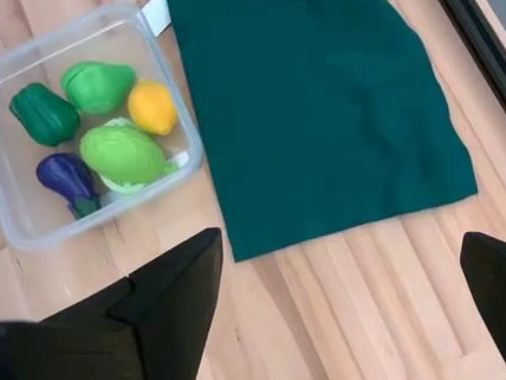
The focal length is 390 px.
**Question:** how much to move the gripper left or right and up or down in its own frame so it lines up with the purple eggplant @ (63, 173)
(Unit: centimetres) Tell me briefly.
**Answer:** Shift 22.4 cm left and 5.8 cm down.

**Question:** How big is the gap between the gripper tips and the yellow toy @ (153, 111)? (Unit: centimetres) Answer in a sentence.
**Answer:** Measured from the fingertips, the yellow toy @ (153, 111) is 27.9 cm away.

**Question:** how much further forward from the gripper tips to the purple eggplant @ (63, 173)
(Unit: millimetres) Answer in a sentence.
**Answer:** For the fingertips to be even with the purple eggplant @ (63, 173), the arm must advance 225 mm.

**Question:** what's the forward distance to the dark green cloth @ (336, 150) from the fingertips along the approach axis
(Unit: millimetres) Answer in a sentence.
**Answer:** For the fingertips to be even with the dark green cloth @ (336, 150), the arm must advance 248 mm.

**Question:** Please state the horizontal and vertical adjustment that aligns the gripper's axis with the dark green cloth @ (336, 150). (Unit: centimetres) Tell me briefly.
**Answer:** Move the gripper 2.0 cm right and 4.3 cm down.

